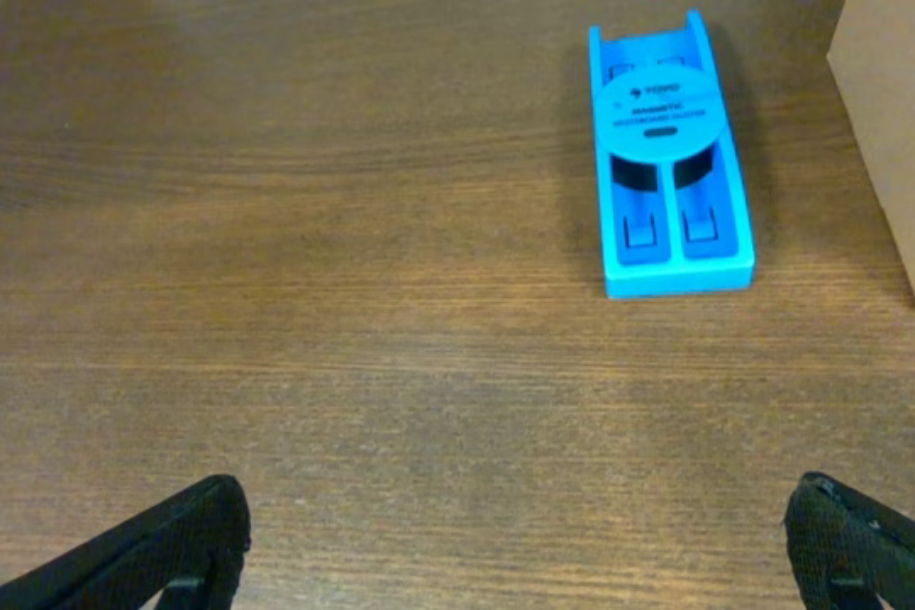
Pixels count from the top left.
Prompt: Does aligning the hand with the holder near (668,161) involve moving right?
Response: Yes.

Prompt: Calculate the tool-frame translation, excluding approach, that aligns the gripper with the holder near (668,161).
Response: Right: 5.5 centimetres / up: 3.0 centimetres.

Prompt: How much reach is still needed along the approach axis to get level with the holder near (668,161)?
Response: 14.0 centimetres.

